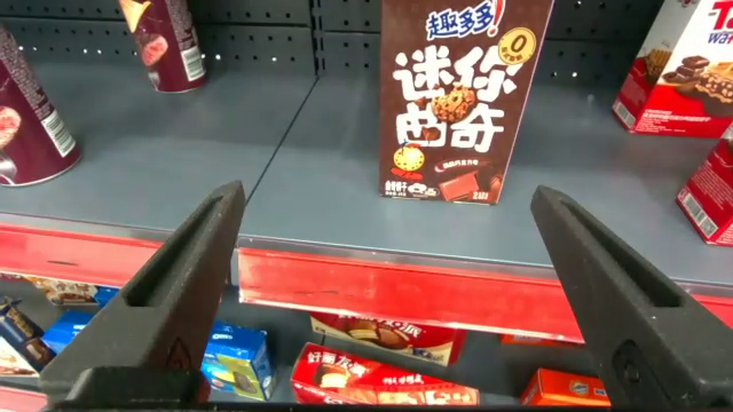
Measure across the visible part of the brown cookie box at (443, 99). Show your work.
Actual size ≈ 8.3 cm
Edge pixels: (382, 97), (525, 102)
Size in the image = √((525 - 382)² + (102 - 97)²) = 143 px
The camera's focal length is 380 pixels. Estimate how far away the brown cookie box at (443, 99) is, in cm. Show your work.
Depth = focal length · actual size / size in the image = 380 · 8.3 / 143 = 22.1 cm
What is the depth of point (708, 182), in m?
0.246
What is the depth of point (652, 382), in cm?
7.2
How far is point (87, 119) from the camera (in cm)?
38.3
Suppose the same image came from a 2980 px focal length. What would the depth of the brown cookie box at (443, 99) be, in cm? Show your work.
Depth = focal length · actual size / size in the image = 2980 · 8.3 / 143 = 173.0 cm
